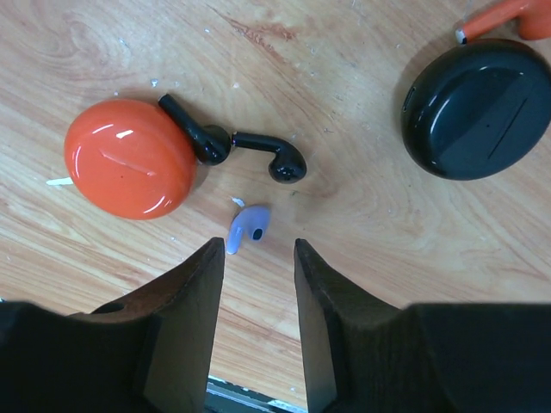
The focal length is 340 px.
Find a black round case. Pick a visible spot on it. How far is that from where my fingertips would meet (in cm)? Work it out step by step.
Where the fingertips would meet: pixel (258, 248), depth ~ 14.9 cm
Black round case: pixel (477, 107), depth ~ 11.0 cm
Forward = object depth - fingertip depth = 11.0 - 14.9 = -3.9 cm
Right of the fingertips ~ 7.4 cm
Down from the fingertips ~ -5.1 cm
Straight-line distance = sqrt(forward**2 + right**2 + down**2) = sqrt((-3.9)**2 + 7.4**2 + (-5.1)**2) = 9.8 cm
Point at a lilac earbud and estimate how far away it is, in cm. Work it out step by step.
Pixel: (251, 221)
Edges: (232, 225), (263, 235)
Size in the image = sqrt((263 - 232)**2 + (235 - 225)**2) = 33 px
Actual size ~ 1.6 cm
Distance from the camera = focal length * actual size / size in the image = 340 * 1.6 / 33 = 16.5 cm
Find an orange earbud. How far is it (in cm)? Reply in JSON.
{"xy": [538, 23], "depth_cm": 10.3}
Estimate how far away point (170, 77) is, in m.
0.124
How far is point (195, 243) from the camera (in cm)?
16.9
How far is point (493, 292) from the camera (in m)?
0.184
